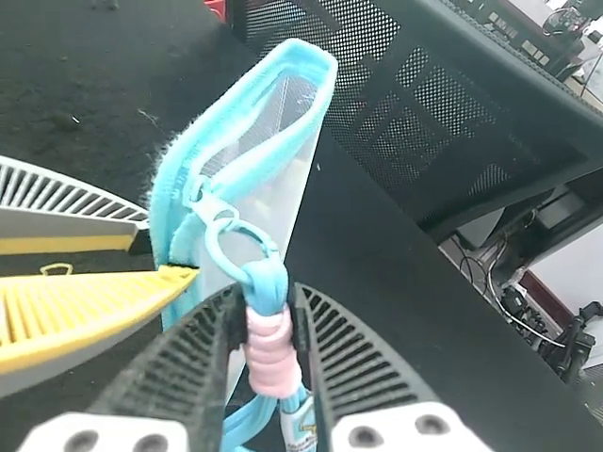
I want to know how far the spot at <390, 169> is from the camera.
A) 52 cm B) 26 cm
A
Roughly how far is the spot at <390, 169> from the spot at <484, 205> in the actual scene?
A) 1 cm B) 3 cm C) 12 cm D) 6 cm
C
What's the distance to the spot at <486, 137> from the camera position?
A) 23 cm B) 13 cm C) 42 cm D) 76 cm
C
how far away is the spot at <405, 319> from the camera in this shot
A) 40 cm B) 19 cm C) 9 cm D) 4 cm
A
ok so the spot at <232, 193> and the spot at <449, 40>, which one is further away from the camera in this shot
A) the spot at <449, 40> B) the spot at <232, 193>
A
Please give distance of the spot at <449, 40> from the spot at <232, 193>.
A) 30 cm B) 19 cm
A
